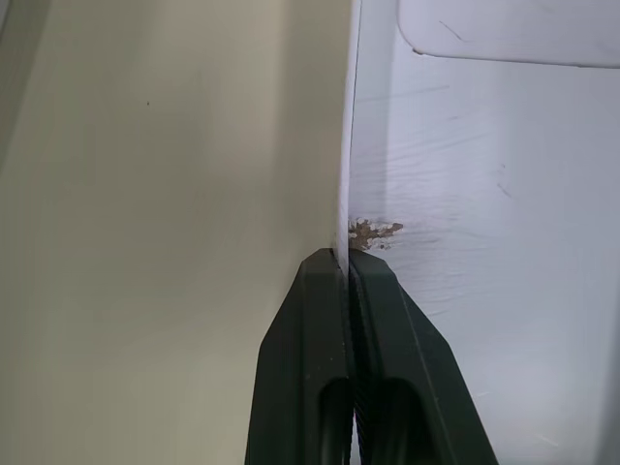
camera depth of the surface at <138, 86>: 11.4 cm
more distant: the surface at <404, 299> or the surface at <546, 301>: the surface at <546, 301>
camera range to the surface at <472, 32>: 10.9 cm
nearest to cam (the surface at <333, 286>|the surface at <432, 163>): the surface at <333, 286>
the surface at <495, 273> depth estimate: 10.7 cm
